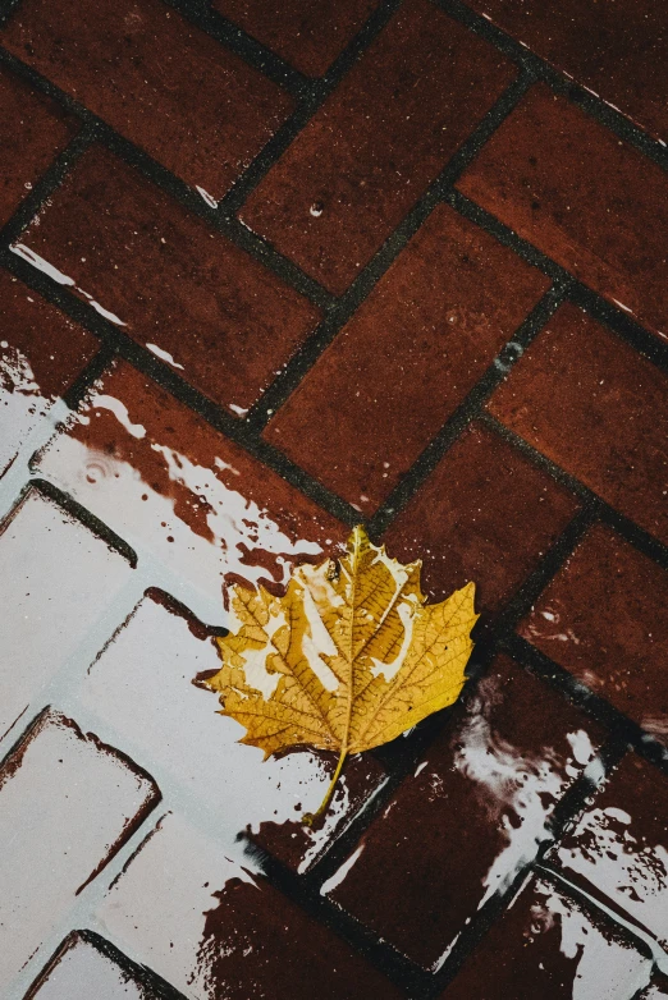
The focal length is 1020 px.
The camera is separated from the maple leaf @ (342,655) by 67 centimetres.
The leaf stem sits 69 centimetres from the camera.
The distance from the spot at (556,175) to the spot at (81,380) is 36 centimetres.
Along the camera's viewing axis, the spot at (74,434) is 71 centimetres out.
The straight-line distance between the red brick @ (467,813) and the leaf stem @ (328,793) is 10 centimetres.
